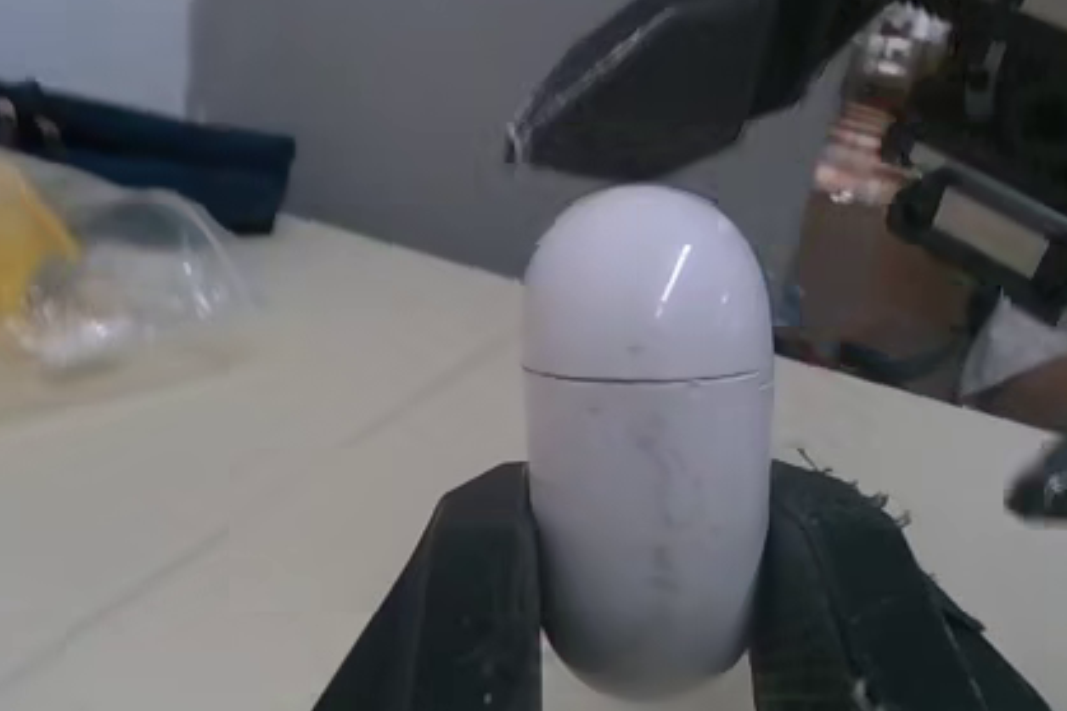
Judging by the image, how wide do you think the earbud case near x=645, y=434 is?
[A] 0.075 m [B] 0.019 m [C] 0.038 m
B
How much distance separates the camera from the earbud case near x=645, y=434?
[A] 0.163 m [B] 0.076 m
B
